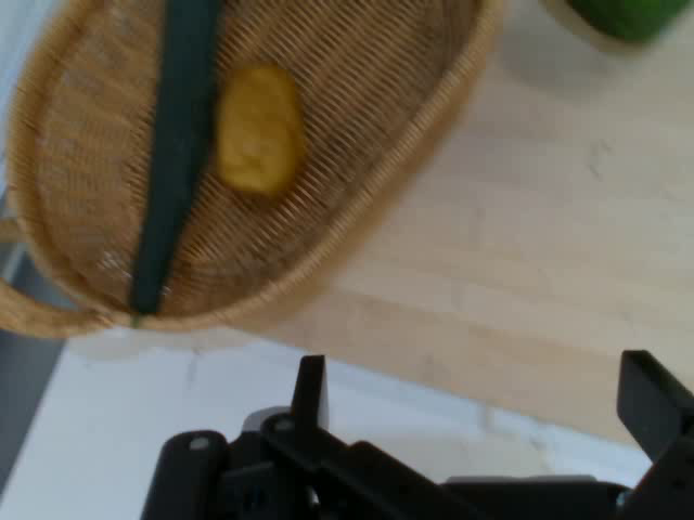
> width check, the yellow-brown potato at pixel x=261, y=140 vs 100 millimetres: is it wider
Reply YES or NO.
NO
> Quick question, how long is the yellow-brown potato at pixel x=261, y=140? Tell me briefly.
Around 83 millimetres, longest side.
> how far is the basket at pixel x=384, y=69 from the yellow-brown potato at pixel x=261, y=140 in real life
Tell me briefly.
Best guess: 110 millimetres.
